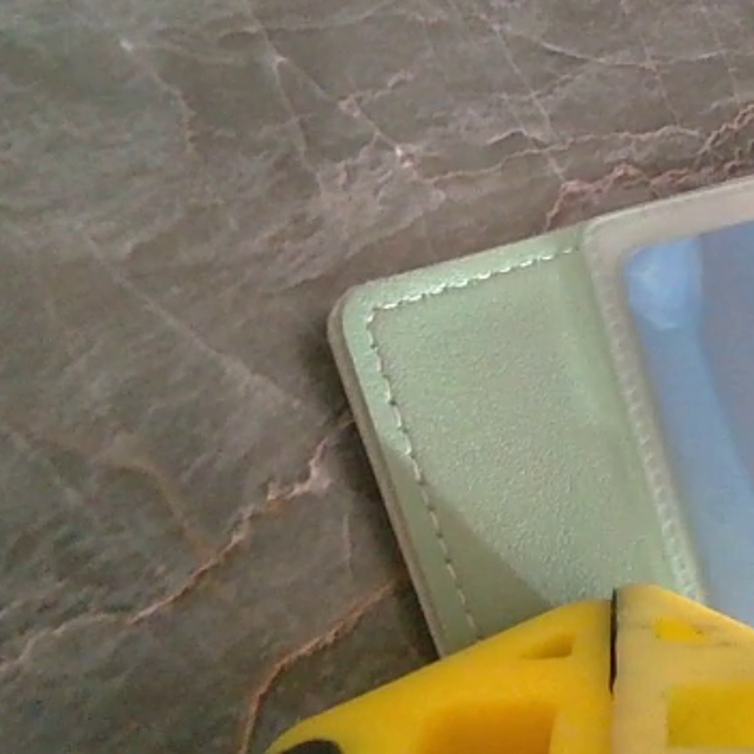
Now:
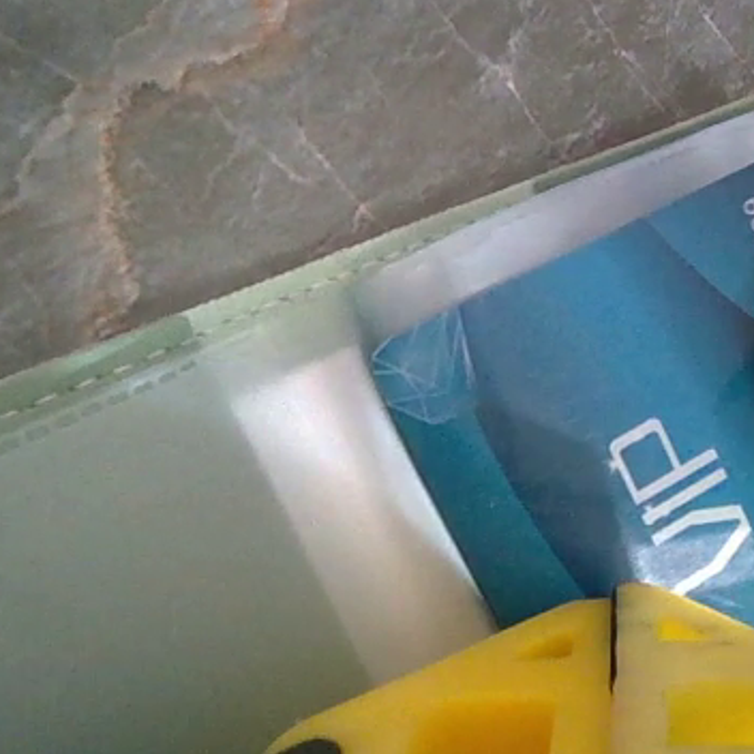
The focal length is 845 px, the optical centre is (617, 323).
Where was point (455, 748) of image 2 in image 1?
on the gripper
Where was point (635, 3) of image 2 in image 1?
out of view
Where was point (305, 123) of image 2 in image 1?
out of view
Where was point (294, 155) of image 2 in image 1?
out of view
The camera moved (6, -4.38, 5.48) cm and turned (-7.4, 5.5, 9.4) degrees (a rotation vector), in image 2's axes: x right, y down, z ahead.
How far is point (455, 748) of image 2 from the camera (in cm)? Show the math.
In image 1: it moves with the camera, so can't triangulate
Estimated depth: about 7.0 cm
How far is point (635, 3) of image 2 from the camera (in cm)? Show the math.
In image 1: out of view, so can't triangulate
Estimated depth: about 12.5 cm
